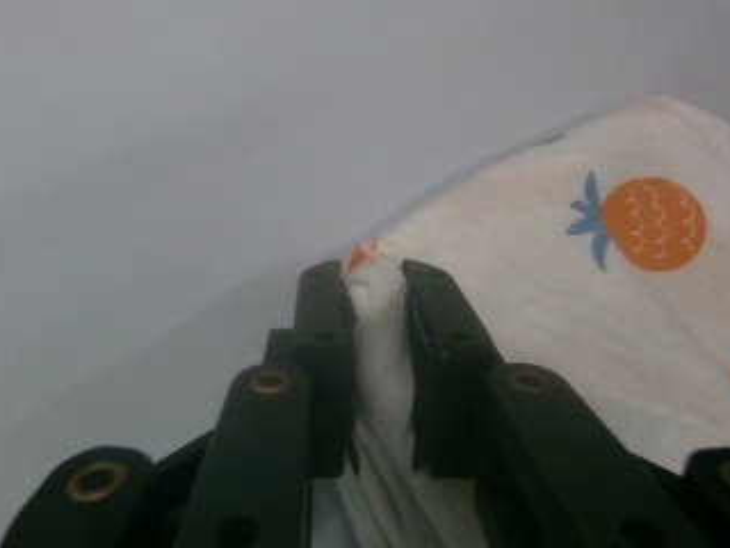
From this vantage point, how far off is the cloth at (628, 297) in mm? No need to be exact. About 118 millimetres.
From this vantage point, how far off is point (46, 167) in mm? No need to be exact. About 118 millimetres.
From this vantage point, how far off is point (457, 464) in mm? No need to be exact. About 80 millimetres.
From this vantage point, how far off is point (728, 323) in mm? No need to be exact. About 126 millimetres.
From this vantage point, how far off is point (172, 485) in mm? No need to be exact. About 60 millimetres.
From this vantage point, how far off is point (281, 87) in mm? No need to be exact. About 151 millimetres.
